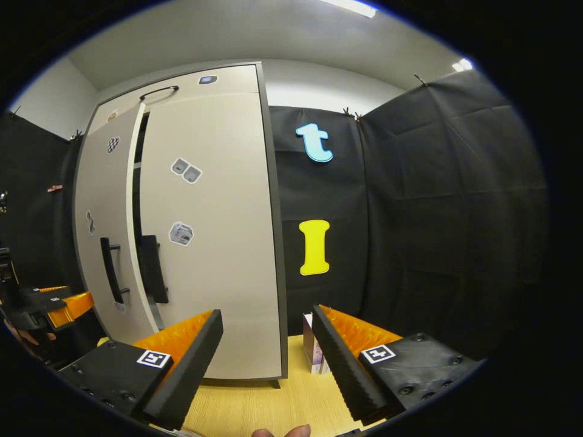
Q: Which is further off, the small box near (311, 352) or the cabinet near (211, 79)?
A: the small box
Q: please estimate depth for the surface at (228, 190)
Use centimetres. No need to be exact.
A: approximately 31cm
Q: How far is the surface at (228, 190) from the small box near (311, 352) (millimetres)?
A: approximately 589mm
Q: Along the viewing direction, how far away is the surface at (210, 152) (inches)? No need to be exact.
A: approximately 12in
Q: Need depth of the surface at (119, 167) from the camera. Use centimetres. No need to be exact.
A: approximately 20cm
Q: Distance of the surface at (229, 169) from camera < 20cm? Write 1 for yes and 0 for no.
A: 0
